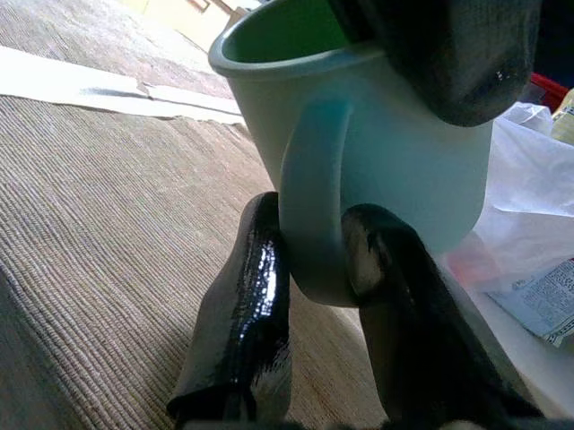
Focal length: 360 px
**Question:** If you measured from the camera, would point (121, 263) or the handle be closer?
**Answer:** handle

